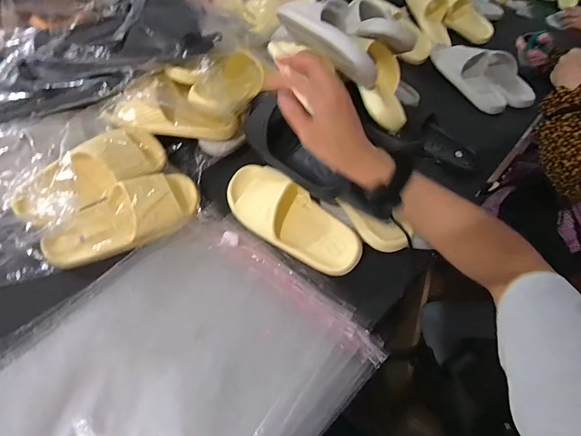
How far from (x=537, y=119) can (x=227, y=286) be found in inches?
30.08

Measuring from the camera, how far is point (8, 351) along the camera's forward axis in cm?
41.2

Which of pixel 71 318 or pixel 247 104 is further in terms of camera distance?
pixel 247 104

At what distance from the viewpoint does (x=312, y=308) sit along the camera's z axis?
0.492m

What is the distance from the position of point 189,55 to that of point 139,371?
1.732 feet

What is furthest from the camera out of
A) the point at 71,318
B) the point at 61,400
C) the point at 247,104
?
the point at 247,104

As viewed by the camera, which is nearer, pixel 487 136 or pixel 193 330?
pixel 193 330

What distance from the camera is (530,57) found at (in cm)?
90.9

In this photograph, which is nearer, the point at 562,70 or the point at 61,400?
the point at 61,400

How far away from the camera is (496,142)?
856mm

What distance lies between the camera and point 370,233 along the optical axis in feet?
1.713

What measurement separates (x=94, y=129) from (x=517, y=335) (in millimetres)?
686

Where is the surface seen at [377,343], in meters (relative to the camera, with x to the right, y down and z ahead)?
(0.125, 0.181, 0.489)

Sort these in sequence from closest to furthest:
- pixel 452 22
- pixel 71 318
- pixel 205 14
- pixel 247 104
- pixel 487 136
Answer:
pixel 71 318 → pixel 247 104 → pixel 205 14 → pixel 487 136 → pixel 452 22

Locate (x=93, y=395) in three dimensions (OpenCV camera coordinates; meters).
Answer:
(-0.239, 0.216, 0.415)

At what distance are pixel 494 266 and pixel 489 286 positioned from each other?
29mm

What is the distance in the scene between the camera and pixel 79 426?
0.391 metres

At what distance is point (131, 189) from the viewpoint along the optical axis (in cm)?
53.6

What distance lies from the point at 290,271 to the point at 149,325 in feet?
0.699

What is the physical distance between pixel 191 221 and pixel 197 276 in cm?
10.8

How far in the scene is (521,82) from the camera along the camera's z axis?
92.3 cm

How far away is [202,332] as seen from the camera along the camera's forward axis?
1.554ft

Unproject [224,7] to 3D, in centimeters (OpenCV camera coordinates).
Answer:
(-19.1, -60.9, 99.4)
